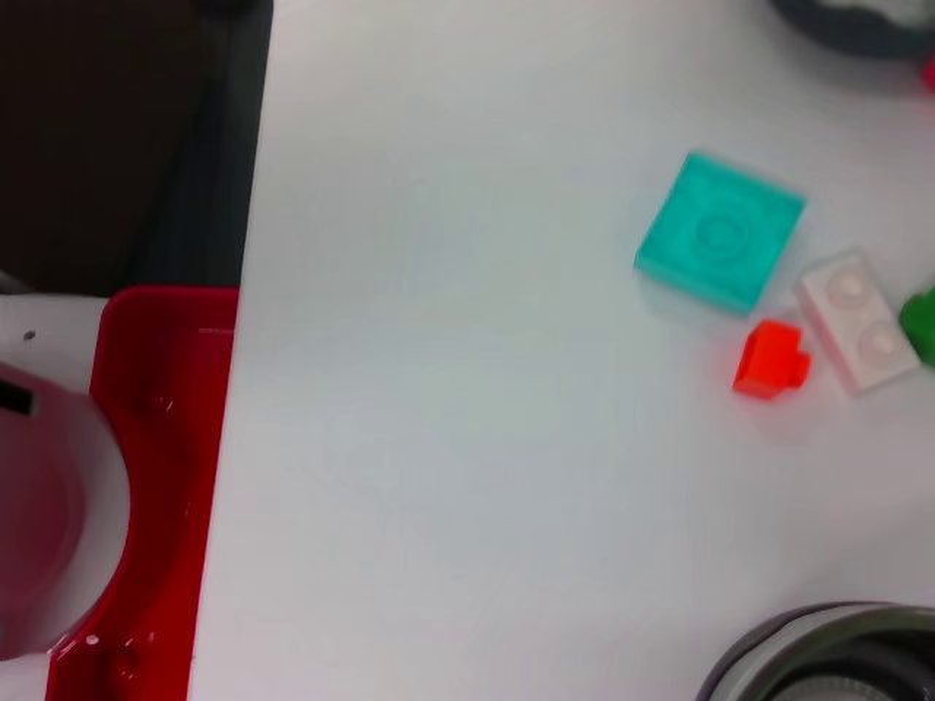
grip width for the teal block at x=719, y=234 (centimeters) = 3
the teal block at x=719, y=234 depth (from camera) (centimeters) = 23
